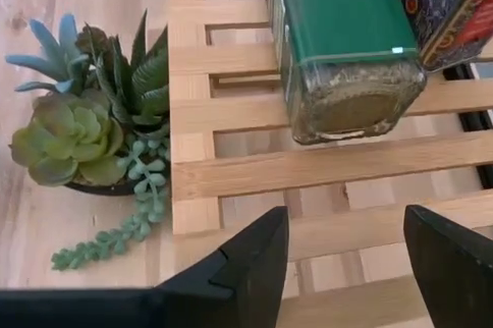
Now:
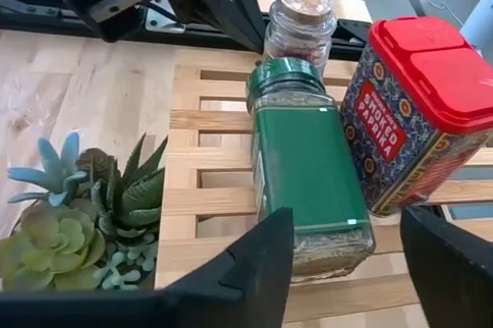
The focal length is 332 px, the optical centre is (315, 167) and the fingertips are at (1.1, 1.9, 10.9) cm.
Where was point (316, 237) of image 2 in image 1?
[353, 71]
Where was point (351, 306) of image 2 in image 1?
[393, 167]
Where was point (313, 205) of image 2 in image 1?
[349, 32]
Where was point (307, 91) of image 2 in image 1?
out of view
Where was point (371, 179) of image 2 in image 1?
[414, 22]
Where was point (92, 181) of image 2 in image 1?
[95, 62]
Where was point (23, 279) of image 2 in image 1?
[48, 167]
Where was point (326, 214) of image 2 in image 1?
[365, 42]
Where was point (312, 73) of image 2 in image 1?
out of view
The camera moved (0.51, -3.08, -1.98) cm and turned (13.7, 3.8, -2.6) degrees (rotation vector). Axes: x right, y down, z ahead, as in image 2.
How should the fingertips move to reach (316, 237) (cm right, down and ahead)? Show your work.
In image 1: (353, 71)
Lens distortion: small
With the camera's turn undone = (353, 71) rotated by (-13.7, -3.8, 2.6) degrees = (332, 154)
Shift in y = 154 - 237 = -83 px
Pixels from centre = 154 - 167 = -13 px
Depth = (focal length * move down - pixels from centre * move ahead) / shift = (332 * (-3.08) - (-13) * (-1.98)) / (-83) = (-1022.56 - 25.74) / (-83) = -1048.3 / (-83) = 12.6 cm
Right of the camera = (x - centre x) * depth / focal length = (316 - 315) * 12.6 / 332 = 0.0 cm
Down from the camera = (y - centre y) * depth / focal length = (237 - 167) * 12.6 / 332 = 2.7 cm
From the fingertips = (right, down, depth) - fingertips = (0.0, 2.7, 12.6) - (1.1, 1.9, 10.9) = (-1.1, 0.8, 1.7) cm
Would closing now pinch that exact spot? maybe
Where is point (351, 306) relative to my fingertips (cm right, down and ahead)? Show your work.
In image 1: (393, 167)
Lens distortion: small
With the camera's turn undone = (393, 167) rotated by (-13.7, -3.8, 2.6) degrees = (370, 251)
Shift in y = 251 - 306 = -55 px
Pixels from centre = 251 - 167 = 84 px
Depth = (focal length * move down - pixels from centre * move ahead) / shift = (332 * (-3.08) - 84 * (-1.98)) / (-55) = (-1022.56 - (-166.32)) / (-55) = -856.24 / (-55) = 15.6 cm
Right of the camera = (x - centre x) * depth / focal length = (351 - 315) * 15.6 / 332 = 1.7 cm
Down from the camera = (y - centre y) * depth / focal length = (306 - 167) * 15.6 / 332 = 6.5 cm
From the fingertips = (right, down, depth) - fingertips = (1.7, 6.5, 15.6) - (1.1, 1.9, 10.9) = (0.6, 4.6, 4.7) cm
Would closing now pinch that exact spot? no
